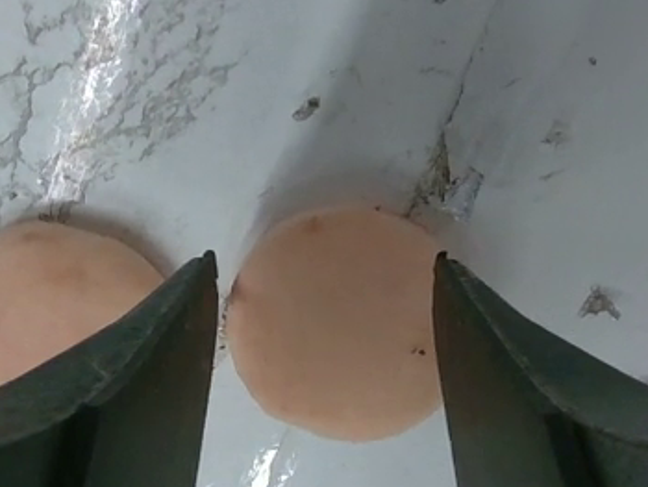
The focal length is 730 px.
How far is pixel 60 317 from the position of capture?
0.584ft

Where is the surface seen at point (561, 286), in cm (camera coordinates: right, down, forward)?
(5.8, 1.0, 17.6)

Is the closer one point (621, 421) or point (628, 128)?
point (621, 421)

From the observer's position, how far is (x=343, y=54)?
0.155 m

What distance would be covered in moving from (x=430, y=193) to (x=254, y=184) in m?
0.041

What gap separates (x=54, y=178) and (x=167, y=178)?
0.027 m

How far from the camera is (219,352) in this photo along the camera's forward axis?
0.190 meters

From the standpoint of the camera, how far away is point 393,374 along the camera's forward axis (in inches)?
6.58

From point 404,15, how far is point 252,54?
34 mm

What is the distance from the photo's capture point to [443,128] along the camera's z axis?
16.0cm

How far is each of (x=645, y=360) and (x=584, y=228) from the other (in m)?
0.041

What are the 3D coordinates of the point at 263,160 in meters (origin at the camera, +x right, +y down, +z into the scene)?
(-0.014, -0.019, 0.167)

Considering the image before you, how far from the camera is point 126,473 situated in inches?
3.38

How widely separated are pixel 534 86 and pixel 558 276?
48 millimetres

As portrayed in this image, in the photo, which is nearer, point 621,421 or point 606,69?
point 621,421

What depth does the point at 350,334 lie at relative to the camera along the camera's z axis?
0.166 metres

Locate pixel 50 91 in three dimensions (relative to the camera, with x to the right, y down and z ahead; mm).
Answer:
(-62, -35, 163)

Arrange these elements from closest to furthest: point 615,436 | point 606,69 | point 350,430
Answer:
point 615,436, point 606,69, point 350,430

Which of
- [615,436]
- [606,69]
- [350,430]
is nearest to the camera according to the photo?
[615,436]

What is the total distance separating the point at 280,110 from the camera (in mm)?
161

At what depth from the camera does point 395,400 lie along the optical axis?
0.552 feet

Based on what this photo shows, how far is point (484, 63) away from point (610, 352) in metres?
0.081

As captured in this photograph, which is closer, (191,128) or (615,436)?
(615,436)
